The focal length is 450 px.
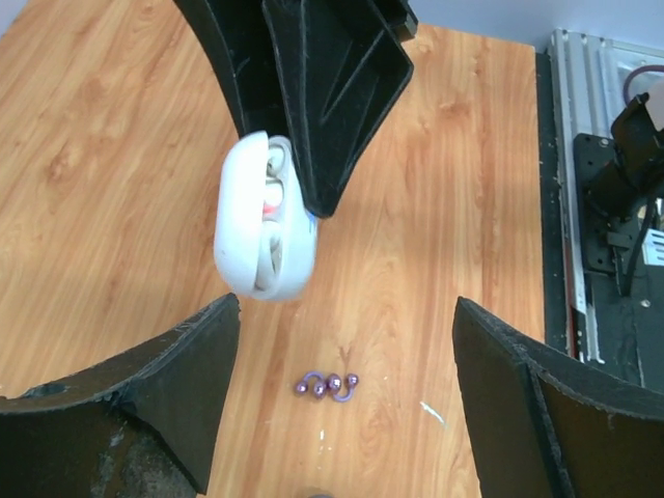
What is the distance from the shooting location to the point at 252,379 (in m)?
0.422

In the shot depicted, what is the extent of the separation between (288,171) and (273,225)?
0.87 inches

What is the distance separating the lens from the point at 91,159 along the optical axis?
1.690ft

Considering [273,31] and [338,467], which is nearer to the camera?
[273,31]

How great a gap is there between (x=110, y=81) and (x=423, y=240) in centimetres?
43.3

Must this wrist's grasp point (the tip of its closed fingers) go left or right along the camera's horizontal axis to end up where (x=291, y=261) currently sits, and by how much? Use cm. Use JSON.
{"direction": "left", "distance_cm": 2.1}

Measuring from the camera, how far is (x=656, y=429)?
49 millimetres

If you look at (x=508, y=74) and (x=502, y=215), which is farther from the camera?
(x=508, y=74)

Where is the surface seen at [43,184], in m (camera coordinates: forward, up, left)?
(0.497, 0.070, 0.314)

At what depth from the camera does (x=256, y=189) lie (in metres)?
0.170

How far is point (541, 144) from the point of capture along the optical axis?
0.583 metres

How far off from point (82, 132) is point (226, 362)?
1.651 feet

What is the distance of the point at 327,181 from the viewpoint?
0.596 feet

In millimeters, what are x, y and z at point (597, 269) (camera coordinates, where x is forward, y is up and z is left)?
(490, -23, -298)

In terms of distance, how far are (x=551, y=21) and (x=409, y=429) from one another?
636 millimetres

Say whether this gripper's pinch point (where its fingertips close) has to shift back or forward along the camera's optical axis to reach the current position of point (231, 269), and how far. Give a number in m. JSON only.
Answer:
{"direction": "forward", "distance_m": 0.023}

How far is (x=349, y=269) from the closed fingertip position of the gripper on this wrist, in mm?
330

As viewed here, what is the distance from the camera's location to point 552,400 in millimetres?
75

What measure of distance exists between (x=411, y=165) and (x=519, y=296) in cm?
19.8

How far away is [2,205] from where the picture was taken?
482mm

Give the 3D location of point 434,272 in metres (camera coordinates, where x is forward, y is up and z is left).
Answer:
(0.484, -0.026, -0.111)

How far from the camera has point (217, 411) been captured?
125 mm

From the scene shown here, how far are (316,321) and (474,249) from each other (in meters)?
0.196

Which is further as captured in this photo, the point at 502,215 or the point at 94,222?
the point at 502,215

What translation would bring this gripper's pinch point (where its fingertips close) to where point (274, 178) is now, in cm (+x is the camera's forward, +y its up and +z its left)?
(2.8, 4.6, 2.7)

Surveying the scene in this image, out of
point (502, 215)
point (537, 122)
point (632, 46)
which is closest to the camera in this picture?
point (502, 215)

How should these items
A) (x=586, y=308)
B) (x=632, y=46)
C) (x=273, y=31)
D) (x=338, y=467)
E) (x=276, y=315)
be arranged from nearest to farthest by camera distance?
1. (x=273, y=31)
2. (x=338, y=467)
3. (x=276, y=315)
4. (x=586, y=308)
5. (x=632, y=46)
